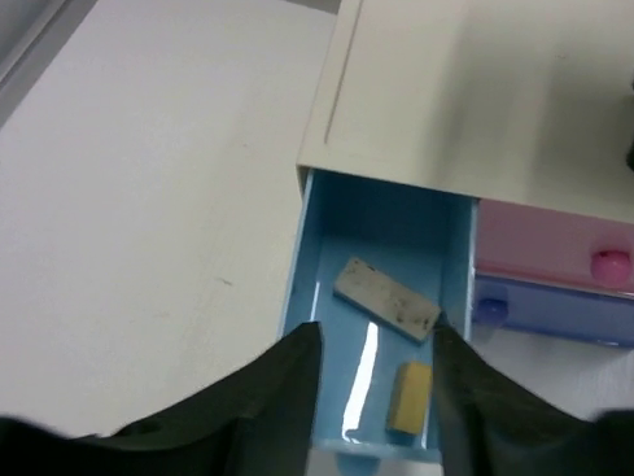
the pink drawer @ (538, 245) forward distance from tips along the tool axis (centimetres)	8.5
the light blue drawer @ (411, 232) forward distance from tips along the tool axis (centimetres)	11.5
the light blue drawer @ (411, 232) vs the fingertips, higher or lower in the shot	higher
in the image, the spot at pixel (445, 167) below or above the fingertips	above
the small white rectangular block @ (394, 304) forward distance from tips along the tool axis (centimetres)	7.3
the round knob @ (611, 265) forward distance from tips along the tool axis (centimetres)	7.7
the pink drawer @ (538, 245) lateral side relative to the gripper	right
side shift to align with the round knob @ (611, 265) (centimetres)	11.2 right
